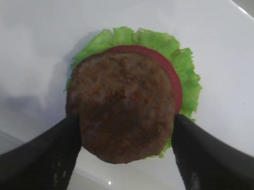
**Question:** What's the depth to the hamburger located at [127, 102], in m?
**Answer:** about 0.151 metres

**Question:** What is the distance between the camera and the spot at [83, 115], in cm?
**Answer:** about 14.9 centimetres

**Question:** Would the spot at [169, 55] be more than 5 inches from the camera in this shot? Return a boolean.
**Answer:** true

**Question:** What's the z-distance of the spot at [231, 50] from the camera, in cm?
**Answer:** about 20.9 centimetres

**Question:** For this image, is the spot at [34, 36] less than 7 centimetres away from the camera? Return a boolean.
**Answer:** false

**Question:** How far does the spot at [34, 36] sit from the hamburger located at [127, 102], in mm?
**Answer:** about 103 millimetres

